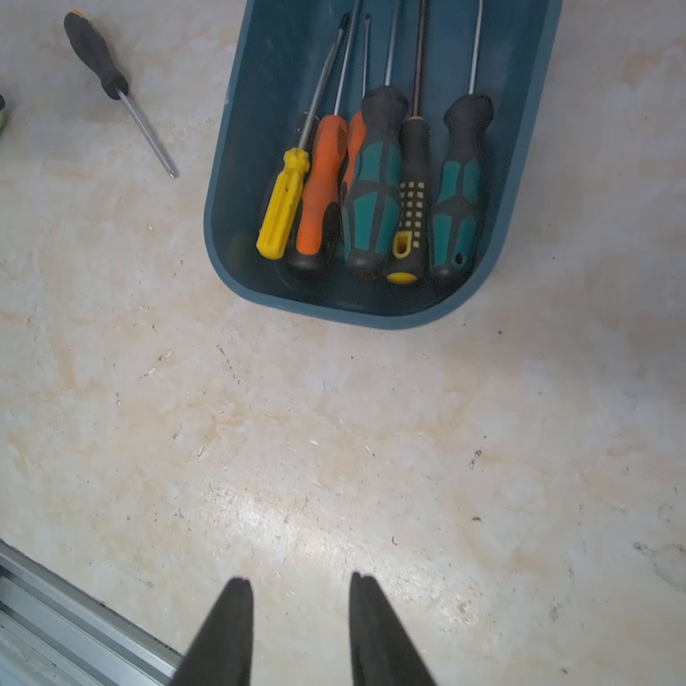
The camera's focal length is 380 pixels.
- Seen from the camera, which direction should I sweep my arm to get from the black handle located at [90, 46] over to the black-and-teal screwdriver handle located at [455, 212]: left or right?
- Right.
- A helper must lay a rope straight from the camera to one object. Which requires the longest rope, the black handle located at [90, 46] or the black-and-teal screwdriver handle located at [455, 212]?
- The black handle.
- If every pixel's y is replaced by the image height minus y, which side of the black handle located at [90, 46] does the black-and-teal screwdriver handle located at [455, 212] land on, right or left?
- Right.
